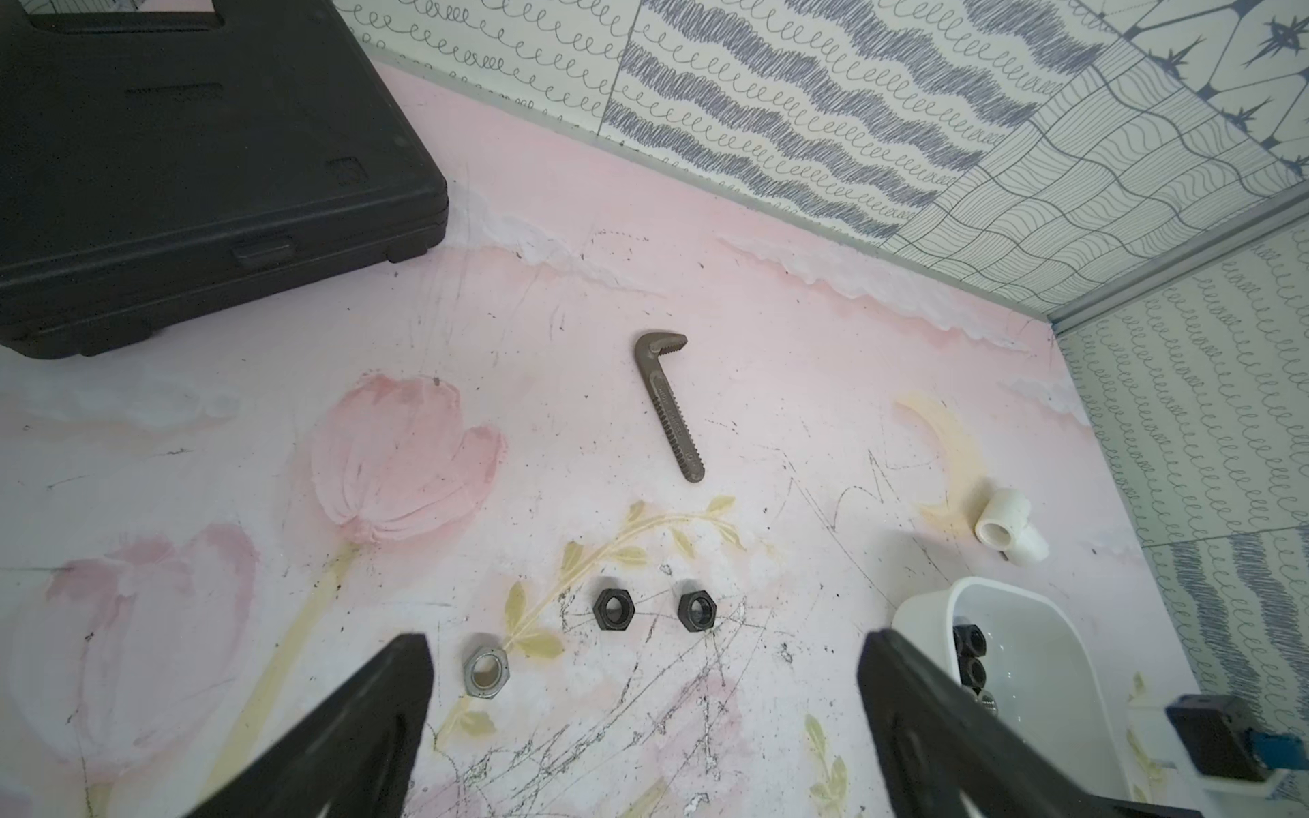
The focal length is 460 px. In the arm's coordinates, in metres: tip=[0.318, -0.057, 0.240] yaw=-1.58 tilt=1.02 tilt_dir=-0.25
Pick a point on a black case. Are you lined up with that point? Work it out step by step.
Black case: pixel (198, 162)
Going straight down, the gripper lands at: (510, 669)
Error right in the image ≈ -0.229 m
Error up in the image ≈ 0.253 m
Image right, in the arm's axes = (cos(yaw), sin(yaw)) = (cos(-1.58), sin(-1.58)) = (-0.009, -1.000)
Image up, in the arm's axes = (-sin(yaw), cos(yaw)) = (1.000, -0.009)
Move = error right × image right + error up × image up = -0.229 × (-0.009, -1.000) + 0.253 × (1.000, -0.009) = (0.255, 0.227) m
New position = tip + move = (0.318, -0.057) + (0.255, 0.227) = (0.573, 0.170) m
Length of the move = √(0.255² + 0.227²) = 0.341 m
Lined up (within 0.02 m)? 0.341 ≥ 0.02, so no
